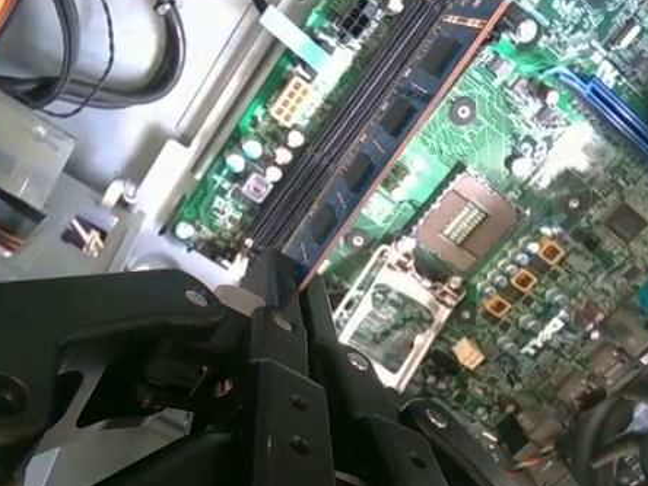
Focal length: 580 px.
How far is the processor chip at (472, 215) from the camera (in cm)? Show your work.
Actual size ≈ 4.0 cm
Edges: (440, 257), (493, 190)
Size in the image = √((493 - 440)² + (257 - 190)²) = 85 px
Distance = focal length × actual size / size in the image = 580 × 4.0 / 85 = 27.3 cm
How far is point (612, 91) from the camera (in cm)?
24.9
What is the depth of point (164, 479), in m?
0.075
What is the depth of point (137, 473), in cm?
7.4
